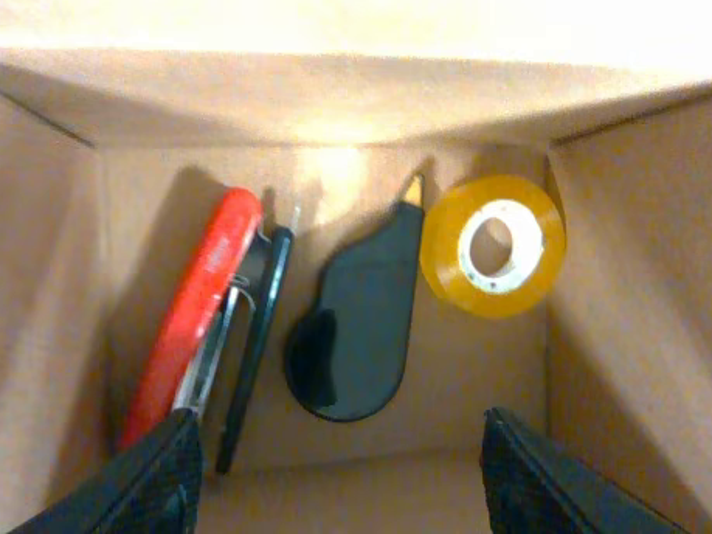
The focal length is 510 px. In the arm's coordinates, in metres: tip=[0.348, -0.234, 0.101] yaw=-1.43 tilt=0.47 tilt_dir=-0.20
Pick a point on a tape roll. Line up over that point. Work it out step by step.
Tape roll: pixel (504, 199)
Spot straight below the gripper: (303, 341)
Offset right in the picture ≈ 0.078 m
Offset up in the picture ≈ 0.055 m
Picture right, in the arm's axes = (cos(yaw), sin(yaw)) = (cos(-1.43), sin(-1.43)) = (0.140, -0.990)
Picture up, in the arm's axes = (-sin(yaw), cos(yaw)) = (0.990, 0.140)
Move = offset right × picture right + offset up × picture up = 0.078 × (0.140, -0.990) + 0.055 × (0.990, 0.140) = (0.065, -0.070) m
Goal = tip + move = (0.348, -0.234) + (0.065, -0.070) = (0.413, -0.304) m
Length of the move = √(0.065² + (-0.070)²) = 0.096 m
Lined up already (within 0.02 m)? 0.096 ≥ 0.02, so no
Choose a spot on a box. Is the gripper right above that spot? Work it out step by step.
Box: pixel (104, 93)
Spot straight below the gripper: (303, 341)
Offset right in the picture ≈ -0.054 m
Offset up in the picture ≈ 0.073 m
Picture right, in the arm's axes = (cos(yaw), sin(yaw)) = (cos(-1.43), sin(-1.43)) = (0.140, -0.990)
Picture up, in the arm's axes = (-sin(yaw), cos(yaw)) = (0.990, 0.140)
Move = offset right × picture right + offset up × picture up = -0.054 × (0.140, -0.990) + 0.073 × (0.990, 0.140) = (0.065, 0.064) m
Goal = tip + move = (0.348, -0.234) + (0.065, 0.064) = (0.413, -0.170) m
Length of the move = √(0.065² + 0.064²) = 0.091 m
Lined up (within 0.02 m)? 0.091 ≥ 0.02, so no
